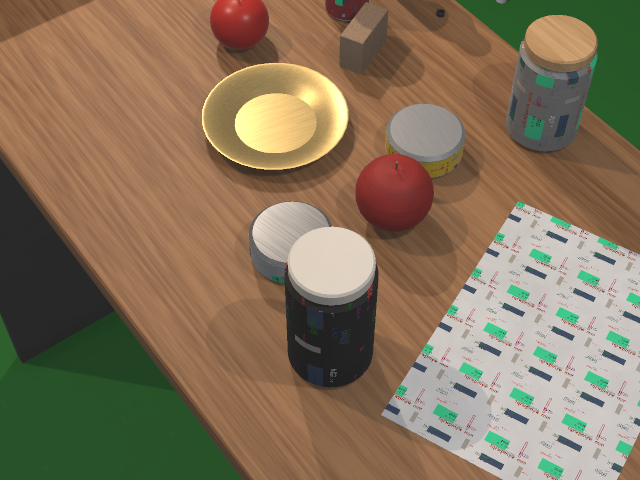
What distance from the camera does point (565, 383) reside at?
103.3 centimetres

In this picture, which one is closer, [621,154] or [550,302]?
[550,302]

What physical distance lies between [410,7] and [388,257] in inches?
15.09

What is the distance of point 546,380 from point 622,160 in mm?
299

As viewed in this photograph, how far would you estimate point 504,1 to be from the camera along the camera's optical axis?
274.8 cm

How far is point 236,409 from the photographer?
1.017m

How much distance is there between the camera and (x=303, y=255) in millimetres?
936

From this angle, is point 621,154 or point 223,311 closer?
point 223,311

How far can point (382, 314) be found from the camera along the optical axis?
1.080 m

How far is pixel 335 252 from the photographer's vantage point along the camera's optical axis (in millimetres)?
938

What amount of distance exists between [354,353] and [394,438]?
8.7 centimetres

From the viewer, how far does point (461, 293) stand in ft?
3.592

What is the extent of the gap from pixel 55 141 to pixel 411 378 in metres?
0.484

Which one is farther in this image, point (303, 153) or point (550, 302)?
point (303, 153)

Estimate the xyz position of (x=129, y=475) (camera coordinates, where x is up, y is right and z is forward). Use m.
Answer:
(-0.424, -0.343, 1.980)

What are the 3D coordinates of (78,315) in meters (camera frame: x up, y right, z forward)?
(-0.146, -0.467, 2.130)

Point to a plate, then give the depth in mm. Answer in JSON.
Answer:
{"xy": [275, 116], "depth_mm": 1236}

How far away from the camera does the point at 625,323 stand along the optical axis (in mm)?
1074
